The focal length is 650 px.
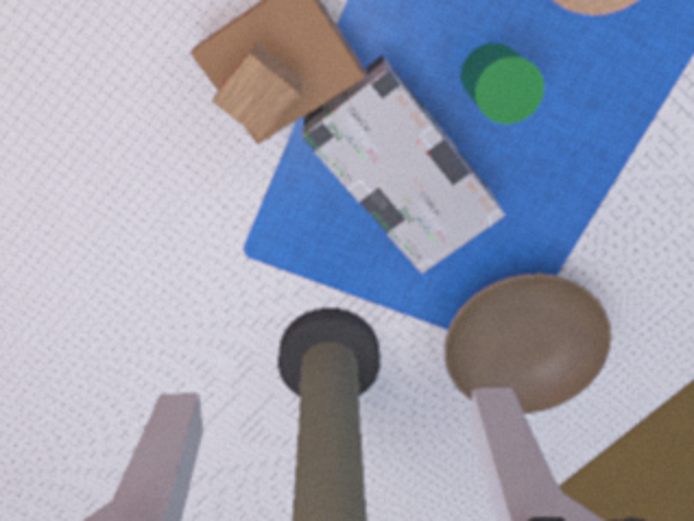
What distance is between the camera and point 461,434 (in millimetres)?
650

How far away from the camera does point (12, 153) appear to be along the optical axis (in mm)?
501

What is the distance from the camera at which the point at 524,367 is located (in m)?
0.605

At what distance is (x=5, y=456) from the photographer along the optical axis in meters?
0.650

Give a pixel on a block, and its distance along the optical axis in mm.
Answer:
[258, 90], 394 mm

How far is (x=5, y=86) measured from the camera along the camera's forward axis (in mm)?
474

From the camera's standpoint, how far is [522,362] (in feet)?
1.983

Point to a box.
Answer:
(291, 44)

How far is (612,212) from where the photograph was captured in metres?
0.539

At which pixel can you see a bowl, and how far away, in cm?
[529,341], 59.3 cm

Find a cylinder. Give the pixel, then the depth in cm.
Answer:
(503, 83), 42.7 cm
